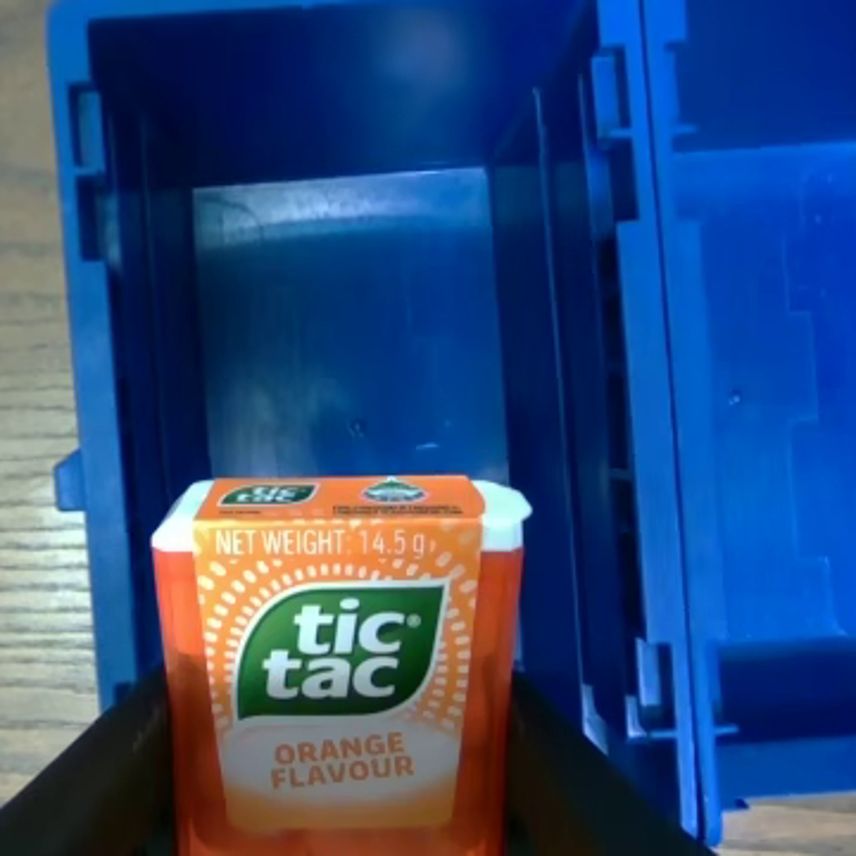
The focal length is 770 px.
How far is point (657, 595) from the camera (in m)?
0.126
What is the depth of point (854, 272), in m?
0.206
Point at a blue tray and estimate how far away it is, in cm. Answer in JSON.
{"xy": [638, 257], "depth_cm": 12.6}
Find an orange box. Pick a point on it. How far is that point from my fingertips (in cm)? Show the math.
Where the fingertips would meet: pixel (325, 715), depth ≈ 9.6 cm
Orange box: pixel (336, 581), depth ≈ 7.9 cm
Ahead = object depth − fingertip depth = 7.9 − 9.6 = -1.7 cm
Right of the fingertips ≈ 0.1 cm
Down from the fingertips ≈ -2.0 cm
Straight-line distance = √(ahead² + right² + down²) = √((-1.7)² + 0.1² + (-2.0)²) = 2.6 cm
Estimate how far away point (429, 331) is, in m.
0.206
